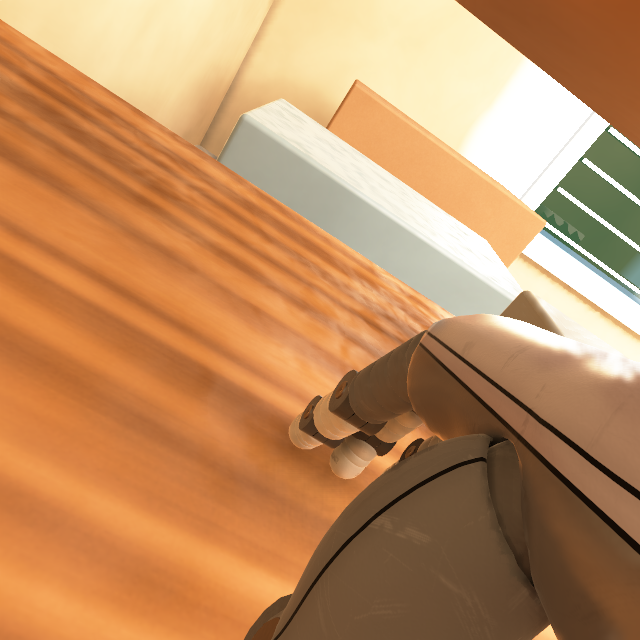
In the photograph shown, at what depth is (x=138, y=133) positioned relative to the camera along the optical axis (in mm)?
412

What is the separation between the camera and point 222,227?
361 mm

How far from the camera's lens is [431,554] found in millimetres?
69

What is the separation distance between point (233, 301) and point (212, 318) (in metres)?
0.028

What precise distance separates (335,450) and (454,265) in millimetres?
732

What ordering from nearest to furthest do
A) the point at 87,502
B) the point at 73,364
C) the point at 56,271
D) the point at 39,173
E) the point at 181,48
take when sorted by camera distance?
the point at 87,502
the point at 73,364
the point at 56,271
the point at 39,173
the point at 181,48

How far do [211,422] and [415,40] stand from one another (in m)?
2.285

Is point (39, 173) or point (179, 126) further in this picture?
point (179, 126)

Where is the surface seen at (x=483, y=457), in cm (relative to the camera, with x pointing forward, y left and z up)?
(7.4, -2.4, -2.0)

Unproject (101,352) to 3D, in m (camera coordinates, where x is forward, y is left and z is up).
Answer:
(0.199, 0.084, -0.013)

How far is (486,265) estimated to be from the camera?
3.256 ft

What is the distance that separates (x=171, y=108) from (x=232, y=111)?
2.332 feet

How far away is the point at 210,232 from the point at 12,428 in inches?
8.31

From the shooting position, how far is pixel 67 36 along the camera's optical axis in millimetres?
847

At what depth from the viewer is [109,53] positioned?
1019 millimetres

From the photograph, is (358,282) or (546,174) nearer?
(358,282)

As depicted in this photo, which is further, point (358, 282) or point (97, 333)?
point (358, 282)

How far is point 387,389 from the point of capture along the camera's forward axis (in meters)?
0.142

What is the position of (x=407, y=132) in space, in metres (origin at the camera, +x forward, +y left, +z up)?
(1.493, -0.254, 0.543)

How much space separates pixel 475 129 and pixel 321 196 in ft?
5.479

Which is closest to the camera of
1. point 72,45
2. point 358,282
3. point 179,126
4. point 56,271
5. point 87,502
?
point 87,502

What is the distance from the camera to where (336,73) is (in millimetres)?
2182

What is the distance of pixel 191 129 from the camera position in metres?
2.031
